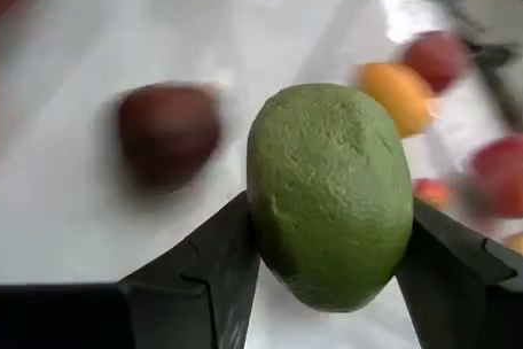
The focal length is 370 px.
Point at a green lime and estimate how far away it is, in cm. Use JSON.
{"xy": [330, 191], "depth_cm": 7.6}
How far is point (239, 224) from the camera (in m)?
0.082
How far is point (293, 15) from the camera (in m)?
0.403
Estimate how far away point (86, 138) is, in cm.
24.3
